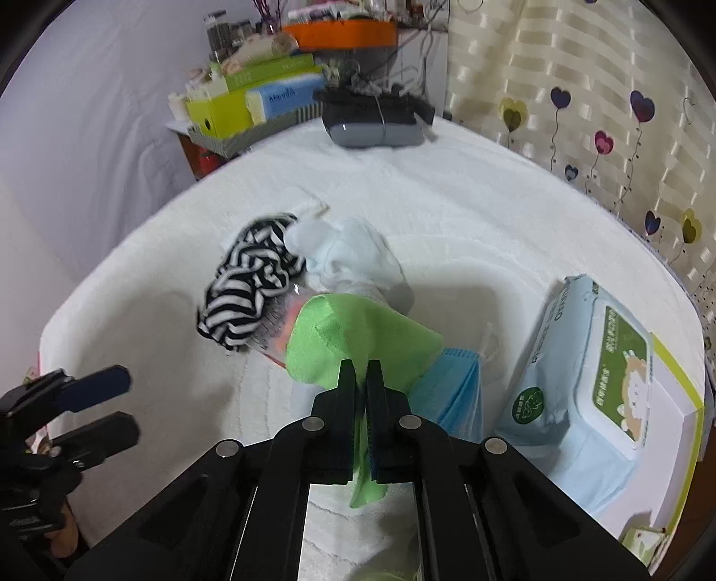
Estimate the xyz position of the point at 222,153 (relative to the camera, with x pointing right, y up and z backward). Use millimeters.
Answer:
(-224, 247, -377)

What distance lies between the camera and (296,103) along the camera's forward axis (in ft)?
1.305

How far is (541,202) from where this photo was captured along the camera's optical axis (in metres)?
0.270

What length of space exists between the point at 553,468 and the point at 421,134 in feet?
1.304

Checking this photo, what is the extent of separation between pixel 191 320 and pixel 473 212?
284mm

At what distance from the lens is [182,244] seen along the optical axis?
0.824 feet

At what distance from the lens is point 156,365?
0.176 meters

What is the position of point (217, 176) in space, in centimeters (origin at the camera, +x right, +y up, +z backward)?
(-19.5, 17.4, -32.5)

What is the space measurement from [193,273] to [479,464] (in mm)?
259

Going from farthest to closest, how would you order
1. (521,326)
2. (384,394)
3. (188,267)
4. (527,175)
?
1. (527,175)
2. (188,267)
3. (521,326)
4. (384,394)

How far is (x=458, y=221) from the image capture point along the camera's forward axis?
0.248m

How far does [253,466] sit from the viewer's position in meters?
0.061

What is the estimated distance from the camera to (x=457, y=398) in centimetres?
13.6

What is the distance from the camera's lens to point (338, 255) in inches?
6.61

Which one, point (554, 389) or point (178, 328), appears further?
point (178, 328)

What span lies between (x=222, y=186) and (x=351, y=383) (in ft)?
1.072

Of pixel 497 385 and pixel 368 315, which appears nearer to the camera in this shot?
pixel 368 315

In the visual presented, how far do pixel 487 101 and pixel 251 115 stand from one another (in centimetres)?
45.0

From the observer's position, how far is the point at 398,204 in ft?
0.864

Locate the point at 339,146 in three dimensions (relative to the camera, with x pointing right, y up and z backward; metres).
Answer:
(-0.023, 0.213, -0.342)

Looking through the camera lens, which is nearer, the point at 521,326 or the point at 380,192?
the point at 521,326

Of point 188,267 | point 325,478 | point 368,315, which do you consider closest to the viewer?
point 325,478

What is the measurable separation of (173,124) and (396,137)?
2.800ft
